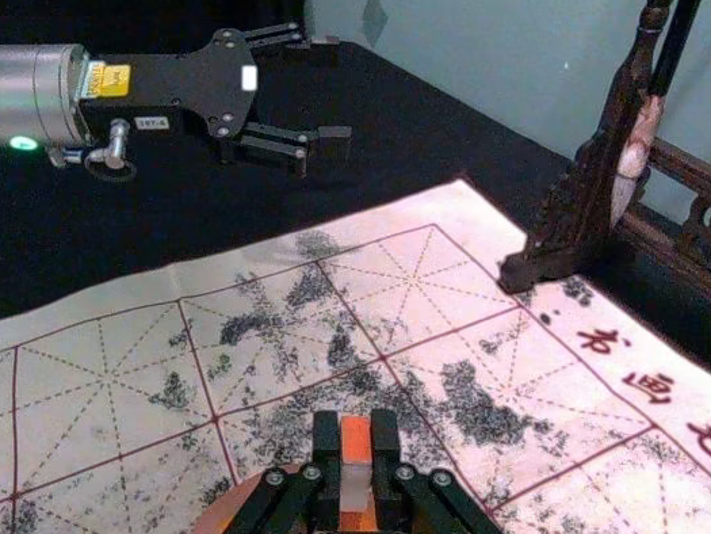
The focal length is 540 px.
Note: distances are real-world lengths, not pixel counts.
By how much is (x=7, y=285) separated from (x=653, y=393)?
0.41m

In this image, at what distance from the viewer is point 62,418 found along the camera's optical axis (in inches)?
10.89

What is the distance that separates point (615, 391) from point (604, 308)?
64 millimetres

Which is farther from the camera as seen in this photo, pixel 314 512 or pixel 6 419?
pixel 6 419

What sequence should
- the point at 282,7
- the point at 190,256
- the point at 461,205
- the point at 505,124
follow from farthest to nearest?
the point at 282,7, the point at 505,124, the point at 461,205, the point at 190,256

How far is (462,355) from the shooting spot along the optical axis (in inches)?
12.14

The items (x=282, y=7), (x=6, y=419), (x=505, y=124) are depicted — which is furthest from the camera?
(x=282, y=7)

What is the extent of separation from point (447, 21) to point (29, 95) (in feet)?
1.44

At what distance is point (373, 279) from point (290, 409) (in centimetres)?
11.3

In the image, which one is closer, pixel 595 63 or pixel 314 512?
pixel 314 512

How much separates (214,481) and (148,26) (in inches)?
30.33

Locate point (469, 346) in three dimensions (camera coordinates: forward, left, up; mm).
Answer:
(314, -66, -46)

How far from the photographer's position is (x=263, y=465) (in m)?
0.26

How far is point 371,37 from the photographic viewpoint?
2.343ft

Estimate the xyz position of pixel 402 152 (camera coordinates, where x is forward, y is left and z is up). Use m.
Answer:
(0.497, -0.044, 0.107)

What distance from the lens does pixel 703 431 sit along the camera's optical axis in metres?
0.27

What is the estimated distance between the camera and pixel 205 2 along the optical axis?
2.670 feet

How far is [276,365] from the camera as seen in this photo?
306mm

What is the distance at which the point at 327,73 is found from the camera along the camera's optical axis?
2.172 ft

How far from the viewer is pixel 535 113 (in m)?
0.49

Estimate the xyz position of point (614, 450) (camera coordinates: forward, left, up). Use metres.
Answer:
(0.259, -0.122, -0.087)

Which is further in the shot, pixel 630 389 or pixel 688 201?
pixel 688 201

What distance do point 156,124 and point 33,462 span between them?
18.7 cm
